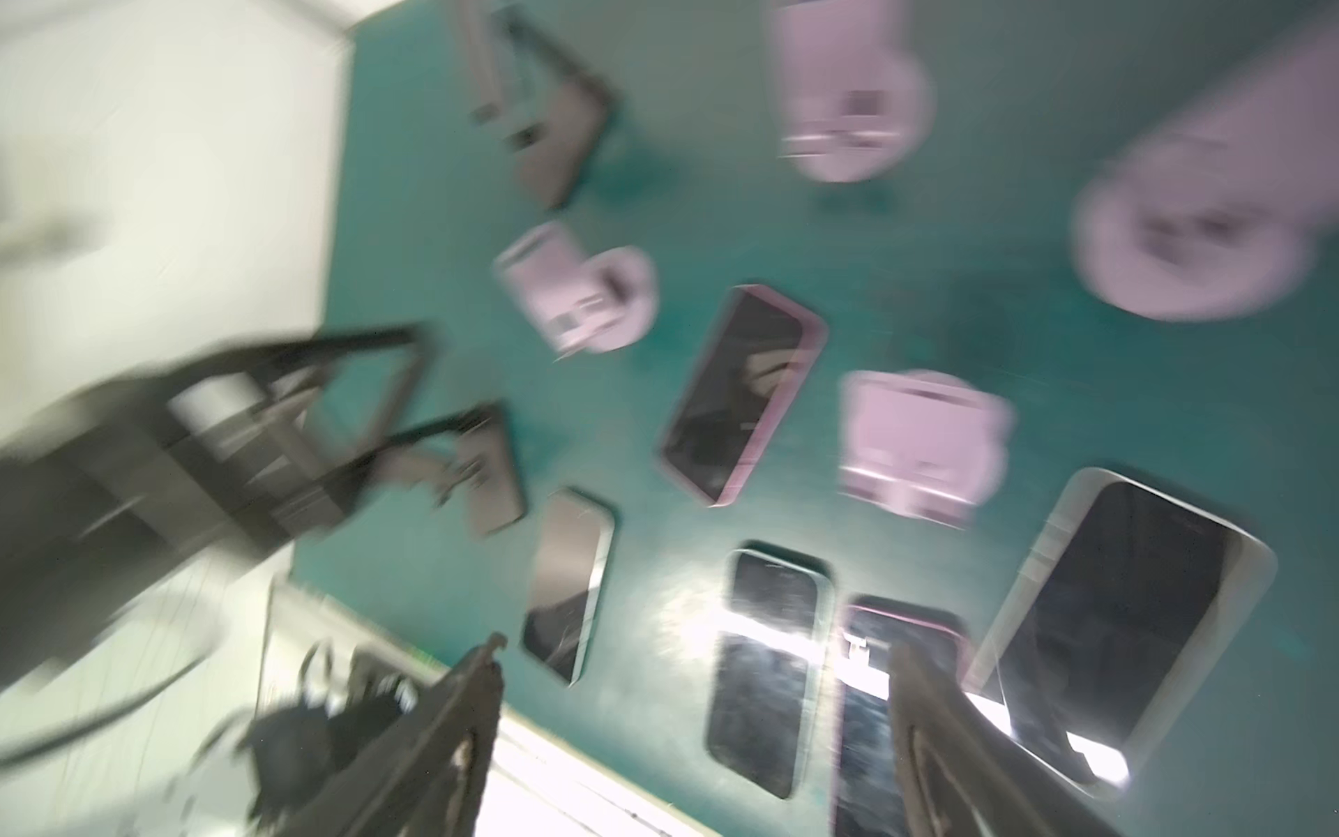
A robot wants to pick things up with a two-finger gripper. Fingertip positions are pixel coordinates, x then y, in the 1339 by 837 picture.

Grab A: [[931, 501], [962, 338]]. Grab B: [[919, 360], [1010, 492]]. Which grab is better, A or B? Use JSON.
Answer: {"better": "A", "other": "slips"}

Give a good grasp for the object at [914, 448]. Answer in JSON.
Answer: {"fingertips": [[913, 511], [947, 353]]}

